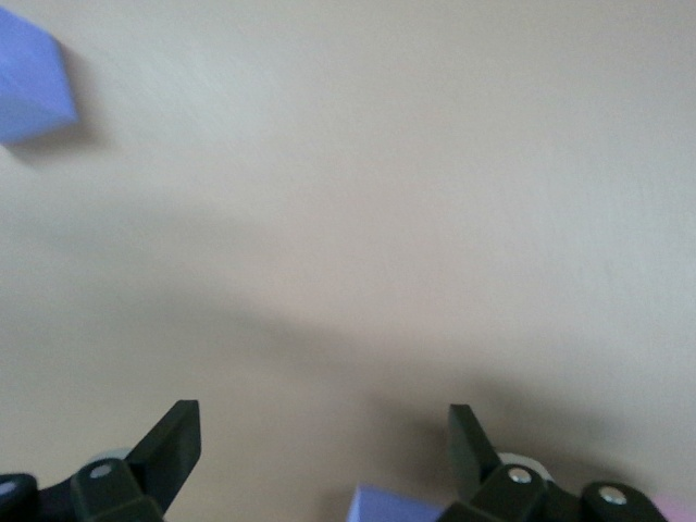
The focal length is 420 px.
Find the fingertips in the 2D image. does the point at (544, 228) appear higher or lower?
Higher.

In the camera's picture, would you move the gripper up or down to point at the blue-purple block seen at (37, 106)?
Up.

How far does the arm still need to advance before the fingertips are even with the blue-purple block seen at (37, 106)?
Roughly 10.3 cm.

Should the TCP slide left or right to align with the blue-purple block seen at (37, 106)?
Left.

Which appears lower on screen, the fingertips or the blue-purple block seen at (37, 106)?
The fingertips.

